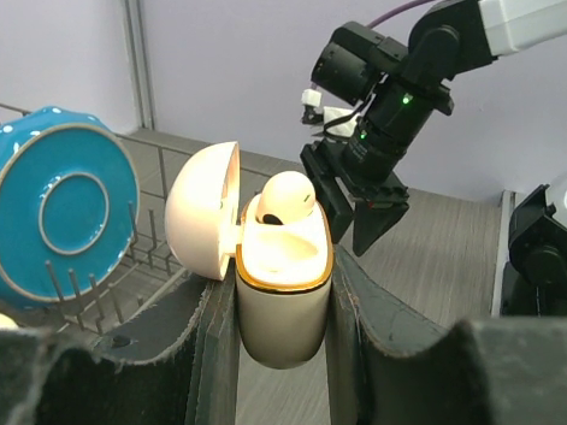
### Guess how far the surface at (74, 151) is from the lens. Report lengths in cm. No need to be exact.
44 cm.

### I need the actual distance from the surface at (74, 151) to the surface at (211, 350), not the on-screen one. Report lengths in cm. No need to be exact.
41 cm.

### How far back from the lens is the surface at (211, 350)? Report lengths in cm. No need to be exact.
8 cm.

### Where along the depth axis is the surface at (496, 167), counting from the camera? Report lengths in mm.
757 mm.

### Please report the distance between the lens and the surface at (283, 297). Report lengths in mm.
101 mm.

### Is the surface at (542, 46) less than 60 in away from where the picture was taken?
Yes.

